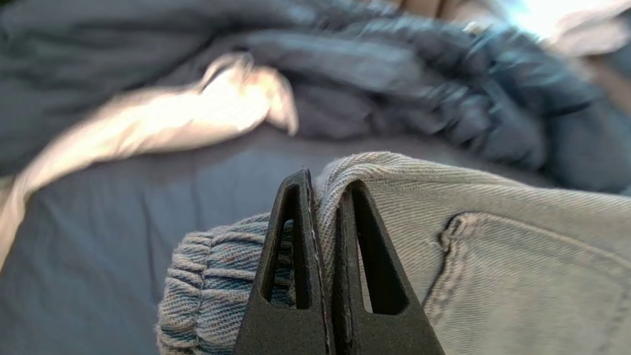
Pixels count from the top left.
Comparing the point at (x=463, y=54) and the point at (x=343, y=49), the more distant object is the point at (x=463, y=54).
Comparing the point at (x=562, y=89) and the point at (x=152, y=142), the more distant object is the point at (x=562, y=89).
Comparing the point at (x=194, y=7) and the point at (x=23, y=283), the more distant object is the point at (x=194, y=7).
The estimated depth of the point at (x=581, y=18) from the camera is 1846 mm.
